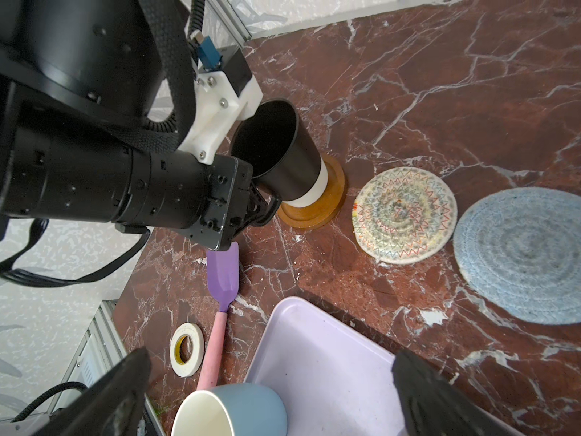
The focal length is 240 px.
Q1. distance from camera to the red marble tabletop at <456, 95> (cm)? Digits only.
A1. 30.9

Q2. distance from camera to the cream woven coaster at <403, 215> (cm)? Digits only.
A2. 28.8

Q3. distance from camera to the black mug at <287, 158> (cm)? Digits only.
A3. 24.0

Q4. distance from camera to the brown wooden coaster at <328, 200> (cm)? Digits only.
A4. 33.3

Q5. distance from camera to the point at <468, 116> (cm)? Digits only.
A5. 29.5

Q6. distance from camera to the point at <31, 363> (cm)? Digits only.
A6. 49.8

